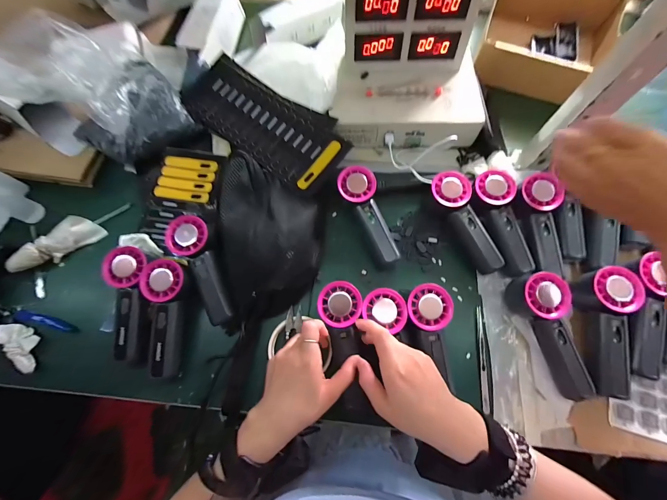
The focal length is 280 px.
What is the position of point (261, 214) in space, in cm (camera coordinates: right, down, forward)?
(-10.6, -5.2, 41.5)

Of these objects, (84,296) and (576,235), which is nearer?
(576,235)

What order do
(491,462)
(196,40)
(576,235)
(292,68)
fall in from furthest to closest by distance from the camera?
1. (196,40)
2. (292,68)
3. (576,235)
4. (491,462)

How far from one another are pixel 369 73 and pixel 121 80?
1.347ft

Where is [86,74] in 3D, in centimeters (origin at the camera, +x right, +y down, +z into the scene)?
(-35.7, -25.3, 40.8)

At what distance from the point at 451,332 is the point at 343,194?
254 mm

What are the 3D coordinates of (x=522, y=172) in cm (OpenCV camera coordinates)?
(31.6, -13.0, 47.4)

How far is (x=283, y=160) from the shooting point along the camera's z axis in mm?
448

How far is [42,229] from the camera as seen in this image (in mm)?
463

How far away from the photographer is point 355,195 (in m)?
0.420

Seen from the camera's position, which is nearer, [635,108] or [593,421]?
[593,421]

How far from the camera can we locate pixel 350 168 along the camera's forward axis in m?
0.426

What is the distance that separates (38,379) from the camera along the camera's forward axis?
0.463m

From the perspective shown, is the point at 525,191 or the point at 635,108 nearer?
the point at 525,191

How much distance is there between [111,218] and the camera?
0.466 metres

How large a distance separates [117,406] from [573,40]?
1.377 metres

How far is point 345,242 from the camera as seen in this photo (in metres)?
0.456

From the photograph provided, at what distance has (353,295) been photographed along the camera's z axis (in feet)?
1.219

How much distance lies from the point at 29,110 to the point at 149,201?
243 millimetres

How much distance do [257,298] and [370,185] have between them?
9.12 inches

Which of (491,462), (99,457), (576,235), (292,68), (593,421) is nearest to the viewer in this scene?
(491,462)

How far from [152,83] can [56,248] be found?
316mm

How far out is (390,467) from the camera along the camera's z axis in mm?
378
